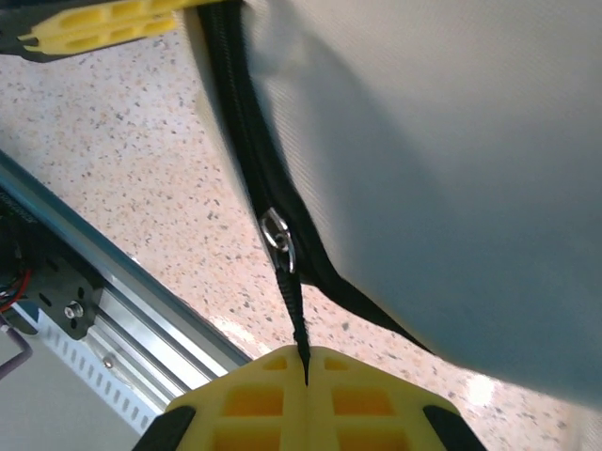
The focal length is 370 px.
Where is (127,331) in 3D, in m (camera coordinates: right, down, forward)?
(-0.135, 0.079, 0.282)

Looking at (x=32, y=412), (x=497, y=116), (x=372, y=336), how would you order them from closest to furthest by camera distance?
(x=497, y=116), (x=372, y=336), (x=32, y=412)

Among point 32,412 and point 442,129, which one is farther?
point 32,412

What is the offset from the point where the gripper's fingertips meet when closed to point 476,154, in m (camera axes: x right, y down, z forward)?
(0.065, -0.063, 0.047)

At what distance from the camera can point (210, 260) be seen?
0.23 meters

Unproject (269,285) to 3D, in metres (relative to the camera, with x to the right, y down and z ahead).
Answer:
(-0.019, 0.032, 0.214)

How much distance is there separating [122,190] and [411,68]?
0.640 feet

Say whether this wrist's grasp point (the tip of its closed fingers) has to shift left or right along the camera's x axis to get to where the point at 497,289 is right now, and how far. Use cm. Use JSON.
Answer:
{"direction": "right", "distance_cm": 8.0}

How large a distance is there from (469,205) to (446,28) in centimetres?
6.7

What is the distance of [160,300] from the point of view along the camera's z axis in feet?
0.84

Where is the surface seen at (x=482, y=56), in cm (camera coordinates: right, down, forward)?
(6.5, -6.2, 13.1)

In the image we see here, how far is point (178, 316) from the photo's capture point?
25.3 centimetres

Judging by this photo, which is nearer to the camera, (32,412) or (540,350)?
(540,350)

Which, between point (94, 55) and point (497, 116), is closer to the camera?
point (497, 116)

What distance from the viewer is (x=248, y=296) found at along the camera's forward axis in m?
0.22

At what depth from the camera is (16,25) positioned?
0.08 meters

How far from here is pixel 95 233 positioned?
26.8 cm

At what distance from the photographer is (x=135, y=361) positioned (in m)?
0.29

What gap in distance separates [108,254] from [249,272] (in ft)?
0.40

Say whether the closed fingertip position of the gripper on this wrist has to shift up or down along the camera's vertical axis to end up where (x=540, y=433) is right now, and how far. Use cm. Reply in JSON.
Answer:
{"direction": "down", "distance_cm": 6.1}

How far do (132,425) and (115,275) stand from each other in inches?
5.50

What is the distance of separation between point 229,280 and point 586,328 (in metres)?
0.18

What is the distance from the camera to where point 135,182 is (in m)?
0.24

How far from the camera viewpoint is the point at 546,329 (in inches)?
5.91

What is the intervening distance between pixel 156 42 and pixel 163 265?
13.6 cm

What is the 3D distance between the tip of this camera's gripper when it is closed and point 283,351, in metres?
0.01

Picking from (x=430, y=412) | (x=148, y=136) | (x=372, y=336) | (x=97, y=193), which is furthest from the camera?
(x=97, y=193)
